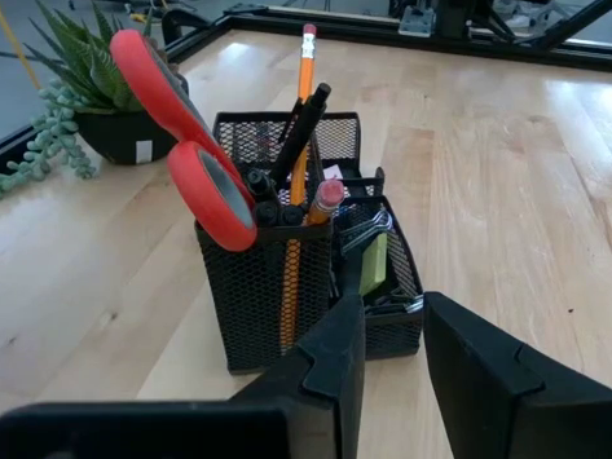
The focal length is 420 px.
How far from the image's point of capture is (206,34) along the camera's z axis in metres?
0.654

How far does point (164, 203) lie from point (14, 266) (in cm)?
10.5

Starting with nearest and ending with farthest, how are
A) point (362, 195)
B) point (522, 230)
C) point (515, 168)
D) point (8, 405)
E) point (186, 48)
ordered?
point (8, 405) → point (362, 195) → point (522, 230) → point (515, 168) → point (186, 48)

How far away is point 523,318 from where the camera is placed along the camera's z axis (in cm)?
24.9

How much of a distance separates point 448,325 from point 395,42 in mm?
679

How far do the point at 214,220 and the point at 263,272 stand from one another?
0.057m

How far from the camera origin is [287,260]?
0.590 feet

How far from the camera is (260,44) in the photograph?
2.174 feet

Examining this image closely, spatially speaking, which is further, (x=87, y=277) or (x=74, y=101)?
(x=74, y=101)

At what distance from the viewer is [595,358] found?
226 mm

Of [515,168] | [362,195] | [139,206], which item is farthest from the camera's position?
[515,168]

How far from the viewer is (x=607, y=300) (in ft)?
0.847

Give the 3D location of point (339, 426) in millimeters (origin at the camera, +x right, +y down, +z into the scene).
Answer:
(5, 29, 60)

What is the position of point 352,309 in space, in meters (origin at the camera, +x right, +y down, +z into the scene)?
(0.010, 0.018, 0.092)

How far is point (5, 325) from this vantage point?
0.848 feet

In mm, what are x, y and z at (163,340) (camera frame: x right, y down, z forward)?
(-80, 63, 247)

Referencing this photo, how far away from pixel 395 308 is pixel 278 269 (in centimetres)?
7.1

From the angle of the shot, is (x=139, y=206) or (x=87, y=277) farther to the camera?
(x=139, y=206)

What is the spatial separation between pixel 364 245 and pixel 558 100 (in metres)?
0.423

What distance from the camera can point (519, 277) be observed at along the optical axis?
0.909 feet

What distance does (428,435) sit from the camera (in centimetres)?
19.8

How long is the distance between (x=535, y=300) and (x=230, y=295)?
19.7 centimetres

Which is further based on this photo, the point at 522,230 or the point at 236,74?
the point at 236,74
